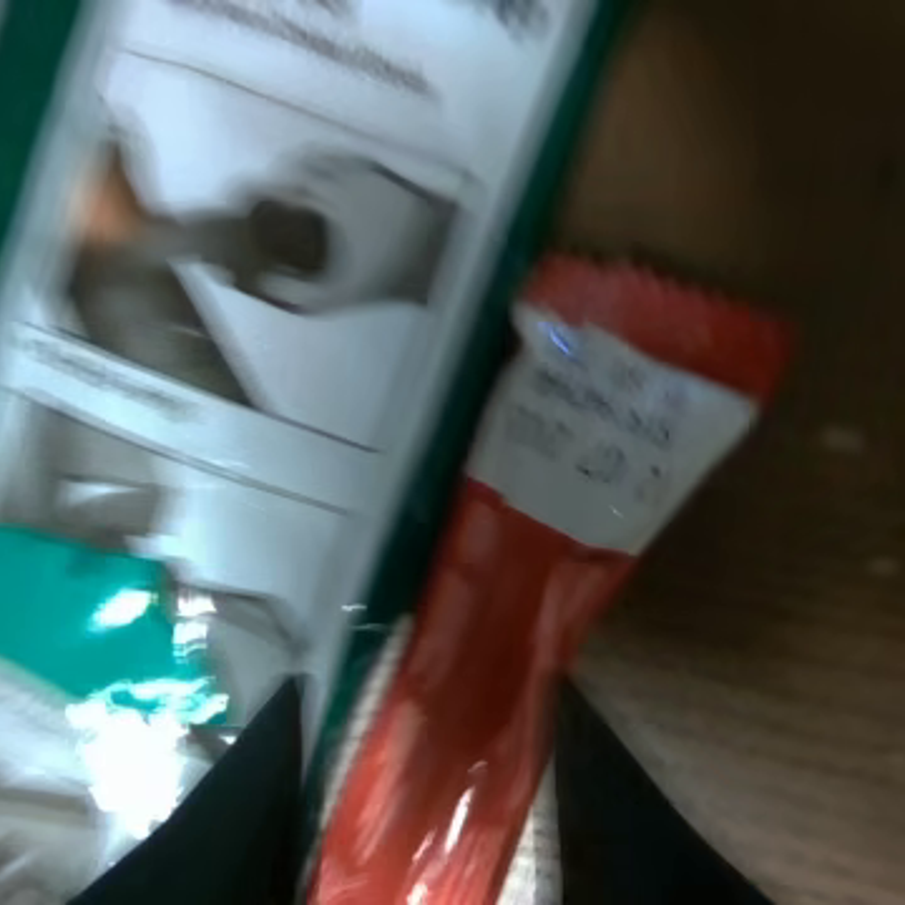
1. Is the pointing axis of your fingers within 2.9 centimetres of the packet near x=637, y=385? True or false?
false
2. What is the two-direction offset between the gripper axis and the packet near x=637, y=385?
right 2.7 centimetres, up 3.6 centimetres
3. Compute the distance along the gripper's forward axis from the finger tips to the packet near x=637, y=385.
about 2.4 centimetres
